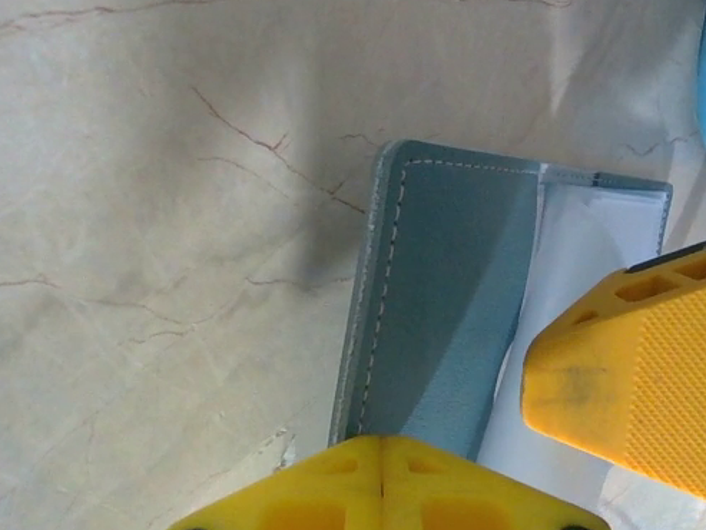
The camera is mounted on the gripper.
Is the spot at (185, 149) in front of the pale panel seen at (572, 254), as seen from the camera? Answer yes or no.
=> Yes.
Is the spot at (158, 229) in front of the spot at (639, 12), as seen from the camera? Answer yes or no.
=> Yes.
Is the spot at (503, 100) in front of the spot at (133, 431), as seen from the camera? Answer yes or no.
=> No.
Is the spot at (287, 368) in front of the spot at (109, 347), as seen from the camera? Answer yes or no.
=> No.
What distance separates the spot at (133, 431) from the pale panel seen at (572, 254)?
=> About 4.6 in.
